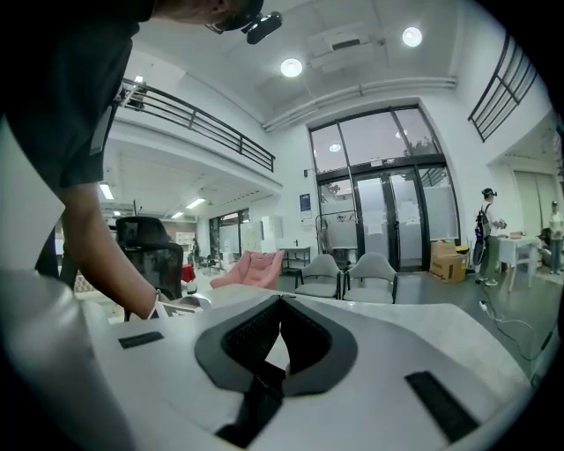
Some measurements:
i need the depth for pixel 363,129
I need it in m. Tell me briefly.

2.69 metres from the camera.

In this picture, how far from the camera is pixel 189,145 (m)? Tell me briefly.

Somewhere near 1.67 metres.

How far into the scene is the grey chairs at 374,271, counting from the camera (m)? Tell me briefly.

Close to 1.24 metres.

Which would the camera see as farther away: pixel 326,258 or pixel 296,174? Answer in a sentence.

It's pixel 296,174.

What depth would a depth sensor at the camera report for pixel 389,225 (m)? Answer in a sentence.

I'd estimate 2.55 metres.

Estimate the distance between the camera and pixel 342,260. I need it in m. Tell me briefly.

3.10 metres, roughly.

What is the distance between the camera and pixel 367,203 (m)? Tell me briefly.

2.79 metres or so.

